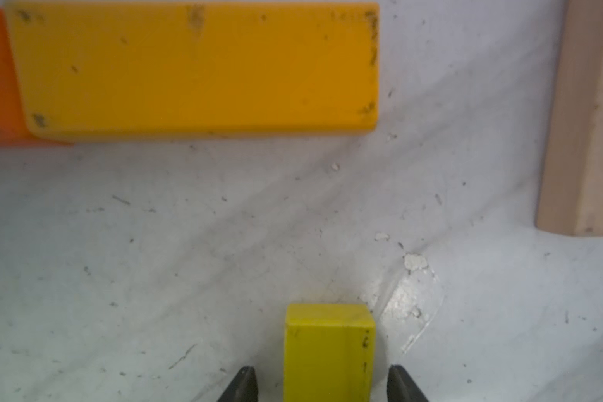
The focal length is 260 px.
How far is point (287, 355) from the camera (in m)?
0.079
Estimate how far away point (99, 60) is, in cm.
6.3
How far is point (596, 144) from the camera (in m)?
0.076
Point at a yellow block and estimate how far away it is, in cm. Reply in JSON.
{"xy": [141, 69], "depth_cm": 6.5}
